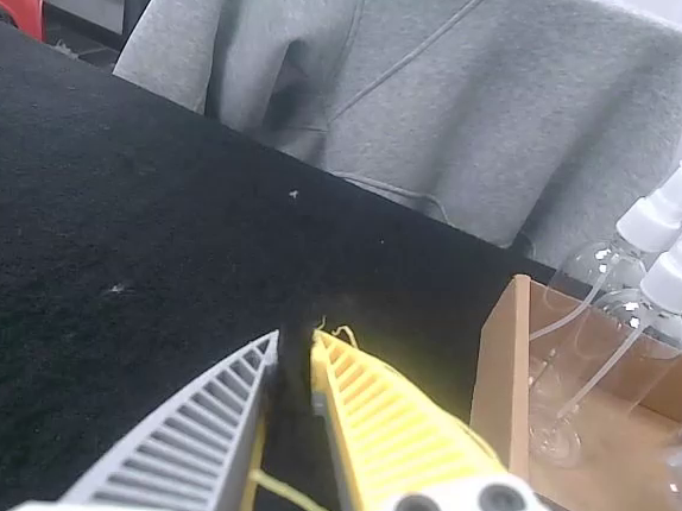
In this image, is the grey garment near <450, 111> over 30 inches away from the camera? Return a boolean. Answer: False
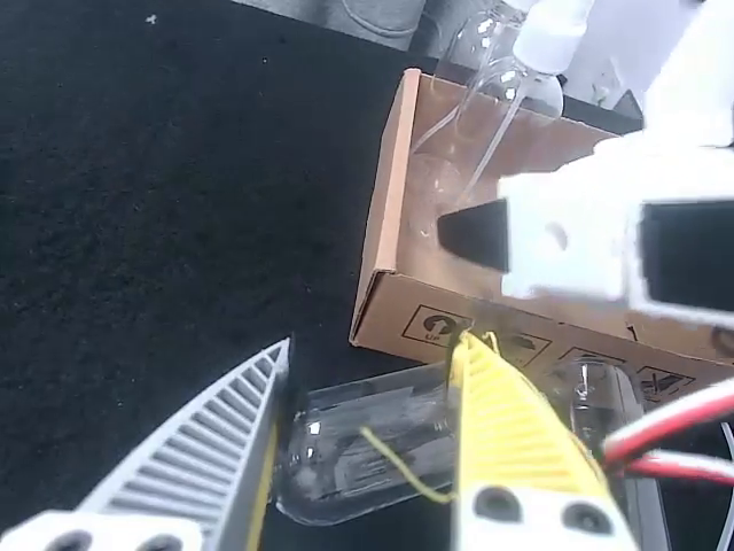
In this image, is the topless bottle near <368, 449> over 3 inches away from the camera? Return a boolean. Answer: True
